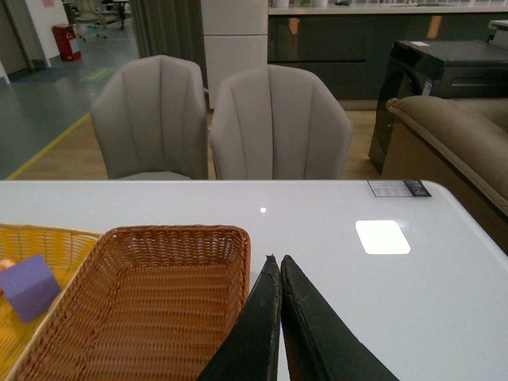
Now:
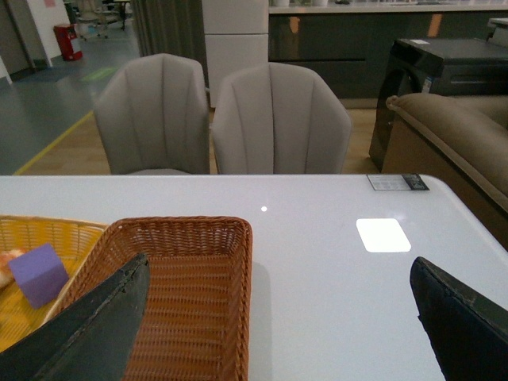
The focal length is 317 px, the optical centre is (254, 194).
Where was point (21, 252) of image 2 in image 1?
[12, 262]
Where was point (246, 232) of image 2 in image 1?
[244, 242]
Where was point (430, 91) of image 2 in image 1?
[431, 94]
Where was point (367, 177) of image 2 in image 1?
[368, 183]
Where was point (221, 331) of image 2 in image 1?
[218, 346]
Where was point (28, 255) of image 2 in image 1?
[17, 267]
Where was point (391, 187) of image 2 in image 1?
[392, 193]
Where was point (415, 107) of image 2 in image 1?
[416, 110]
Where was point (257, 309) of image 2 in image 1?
hidden
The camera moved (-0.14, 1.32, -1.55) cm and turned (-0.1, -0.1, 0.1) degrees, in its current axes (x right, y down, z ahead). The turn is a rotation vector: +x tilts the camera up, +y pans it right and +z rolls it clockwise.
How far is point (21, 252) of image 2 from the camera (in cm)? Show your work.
In image 1: (12, 262)
Lens distortion: small
Corrected for the turn = (12, 262) rotated by (0.1, 0.1, -0.1) degrees = (13, 262)
Shift in y = 262 - 252 = 10 px
Pixels from centre = 262 - 194 = 68 px
Depth = (focal length * move down - pixels from centre * move ahead) / shift = (317 * 1.32 - 68 * (-1.55)) / 10 = (418.44 - (-105.4)) / 10 = 523.84 / 10 = 52.4 cm
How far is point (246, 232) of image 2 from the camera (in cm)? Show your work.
In image 1: (244, 242)
Lens distortion: small
Corrected for the turn = (244, 242) rotated by (0.1, 0.1, -0.1) degrees = (245, 241)
Shift in y = 241 - 232 = 9 px, too small to triangulate
Depth by eye: about 50.5 cm
